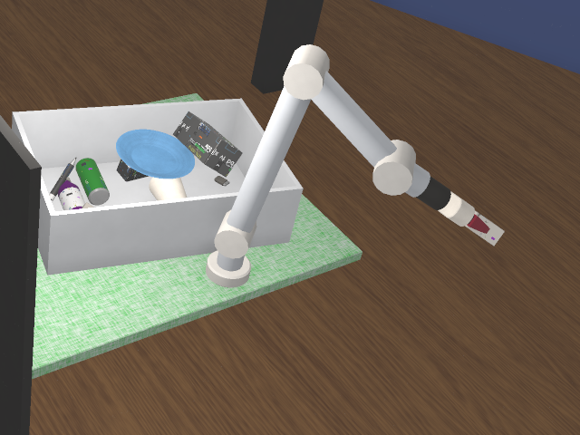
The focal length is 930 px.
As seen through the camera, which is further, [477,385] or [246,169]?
[477,385]

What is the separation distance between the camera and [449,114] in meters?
4.818

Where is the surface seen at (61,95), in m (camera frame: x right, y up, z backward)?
(-1.037, 0.553, -4.239)

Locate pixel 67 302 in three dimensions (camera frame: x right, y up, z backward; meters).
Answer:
(-0.481, -0.183, -2.023)

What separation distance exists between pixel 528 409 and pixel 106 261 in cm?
179.7

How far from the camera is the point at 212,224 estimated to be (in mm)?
2185

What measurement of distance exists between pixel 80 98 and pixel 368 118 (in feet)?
8.745

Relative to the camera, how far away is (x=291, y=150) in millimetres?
4260

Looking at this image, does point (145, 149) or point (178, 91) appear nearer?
point (145, 149)

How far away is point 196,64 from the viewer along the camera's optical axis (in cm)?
470.1

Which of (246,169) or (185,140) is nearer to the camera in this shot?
(185,140)

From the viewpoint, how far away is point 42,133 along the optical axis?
2.300m

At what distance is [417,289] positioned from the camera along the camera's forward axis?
3.667 meters

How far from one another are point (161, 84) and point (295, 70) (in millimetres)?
2772

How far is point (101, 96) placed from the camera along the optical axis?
4.300m

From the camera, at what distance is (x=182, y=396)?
3.011 m

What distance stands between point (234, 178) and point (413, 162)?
0.740 meters
